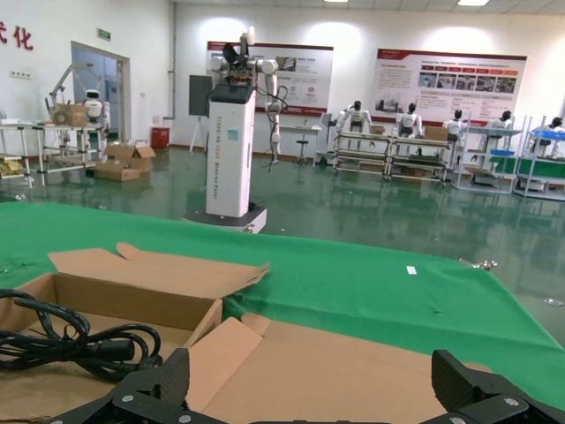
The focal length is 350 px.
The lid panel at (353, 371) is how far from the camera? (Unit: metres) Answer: approx. 0.40 meters
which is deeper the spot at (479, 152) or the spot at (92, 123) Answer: the spot at (479, 152)
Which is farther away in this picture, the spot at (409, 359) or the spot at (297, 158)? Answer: the spot at (297, 158)
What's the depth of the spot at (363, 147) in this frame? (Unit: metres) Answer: approx. 6.13 meters
